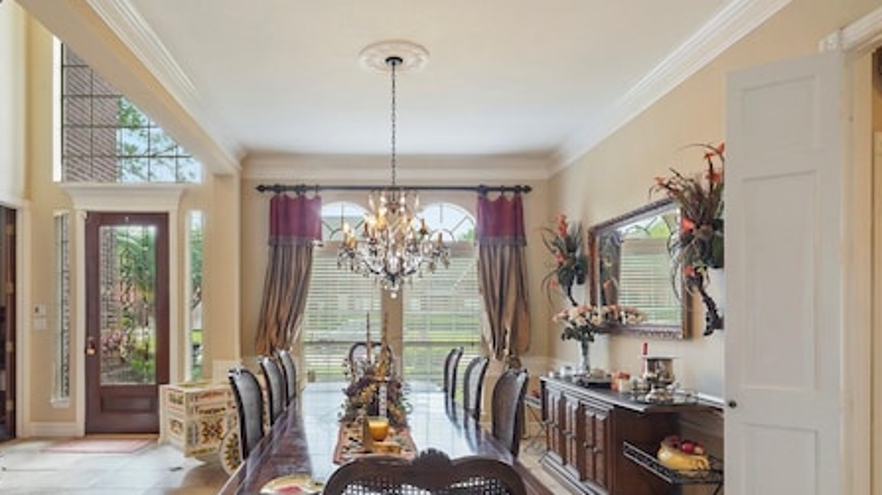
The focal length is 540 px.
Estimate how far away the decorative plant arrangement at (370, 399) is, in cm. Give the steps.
Edge pixels: (342, 406), (408, 406)
Physical size ≈ 33.3 cm
Apparent size = 408 − 342 = 66 px
Depth = focal length × physical size ÷ apparent size = 540 × 33.3 ÷ 66 = 272.5 cm
